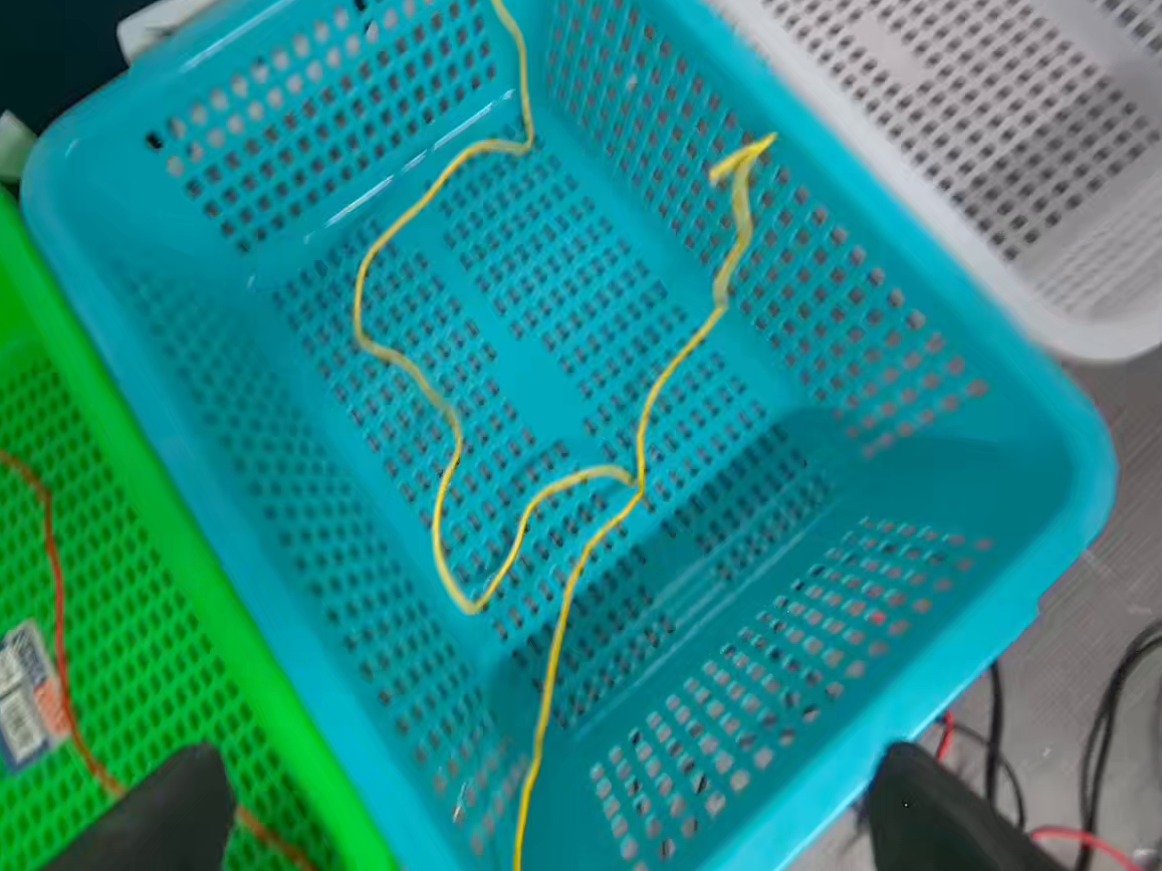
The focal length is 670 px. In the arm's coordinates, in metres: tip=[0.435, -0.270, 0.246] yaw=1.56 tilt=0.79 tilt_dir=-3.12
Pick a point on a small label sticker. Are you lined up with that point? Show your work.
Small label sticker: at (16, 682)
Going straight down, the gripper lands at: (551, 688)
Offset right in the picture: about -0.242 m
Offset up in the picture: about 0.003 m
Picture right, in the arm's axes = (cos(yaw), sin(yaw)) = (cos(1.56), sin(1.56)) = (0.011, 1.000)
Picture up, in the arm's axes = (-sin(yaw), cos(yaw)) = (-1.000, 0.011)
Move = offset right * picture right + offset up * picture up = -0.242 * (0.011, 1.000) + 0.003 * (-1.000, 0.011) = (-0.006, -0.242) m
Goal = tip + move = (0.435, -0.270) + (-0.006, -0.242) = (0.429, -0.512) m
Length of the move = sqrt((-0.006)^2 + (-0.242)^2) = 0.242 m
Lined up (within 0.02 m)? 0.242 >= 0.02, so no
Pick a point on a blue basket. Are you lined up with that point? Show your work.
Blue basket: at (880, 460)
Going straight down, the gripper lands at: (551, 688)
Offset right in the picture: about 0.149 m
Offset up in the picture: about 0.091 m
Picture right, in the arm's axes = (cos(yaw), sin(yaw)) = (cos(1.56), sin(1.56)) = (0.011, 1.000)
Picture up, in the arm's axes = (-sin(yaw), cos(yaw)) = (-1.000, 0.011)
Move = offset right * picture right + offset up * picture up = 0.149 * (0.011, 1.000) + 0.091 * (-1.000, 0.011) = (-0.089, 0.150) m
Goal = tip + move = (0.435, -0.270) + (-0.089, 0.150) = (0.346, -0.120) m
Length of the move = sqrt((-0.089)^2 + 0.150^2) = 0.174 m
Lined up (within 0.02 m)? 0.174 >= 0.02, so no
